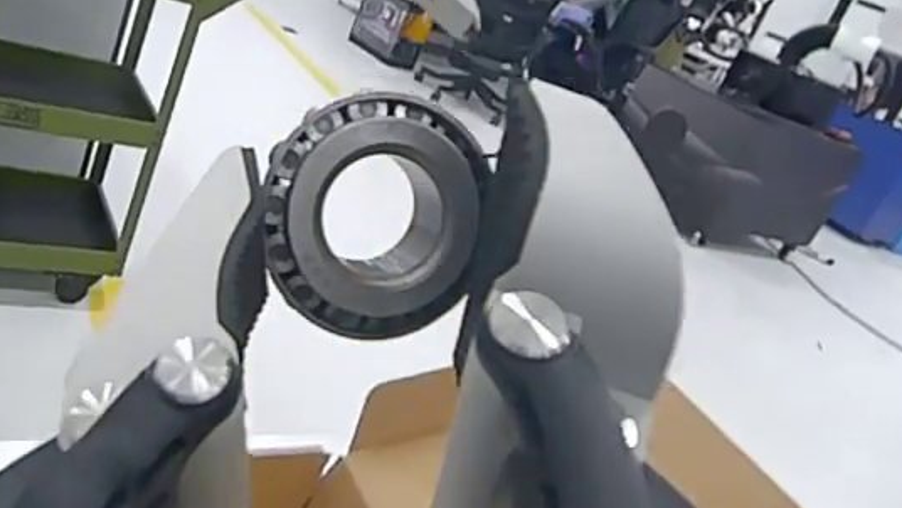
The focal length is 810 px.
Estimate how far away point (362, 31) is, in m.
4.141
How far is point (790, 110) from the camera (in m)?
3.040
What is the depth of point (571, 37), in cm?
412.1
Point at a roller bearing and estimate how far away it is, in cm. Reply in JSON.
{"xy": [394, 298], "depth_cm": 13.0}
